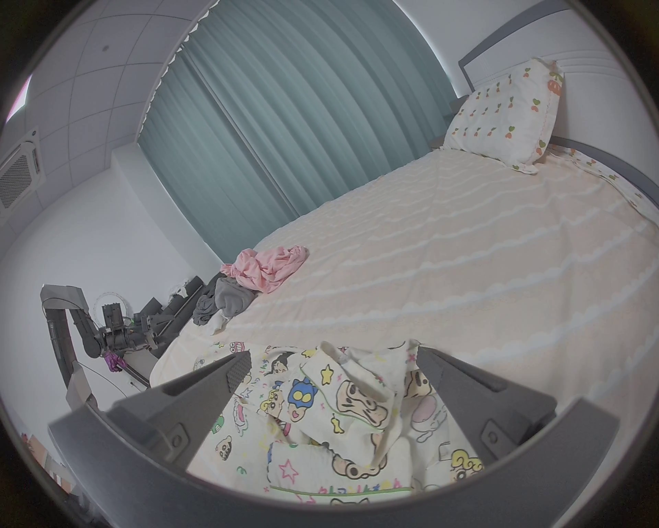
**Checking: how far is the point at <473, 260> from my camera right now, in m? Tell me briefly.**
The estimated depth of the point at <473, 260> from the camera is 0.222 m.

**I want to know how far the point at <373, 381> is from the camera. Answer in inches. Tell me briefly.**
Along the camera's viewing axis, the point at <373, 381> is 5.7 in out.

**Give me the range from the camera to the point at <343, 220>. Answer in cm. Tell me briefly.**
From the viewpoint of this photo, the point at <343, 220> is 71.1 cm away.

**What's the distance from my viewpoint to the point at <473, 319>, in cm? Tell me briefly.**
The distance between the lens and the point at <473, 319> is 16.6 cm.

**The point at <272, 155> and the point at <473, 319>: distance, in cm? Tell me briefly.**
Taking depth into account, the point at <272, 155> and the point at <473, 319> are 175.9 cm apart.

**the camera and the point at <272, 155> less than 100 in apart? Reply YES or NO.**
YES

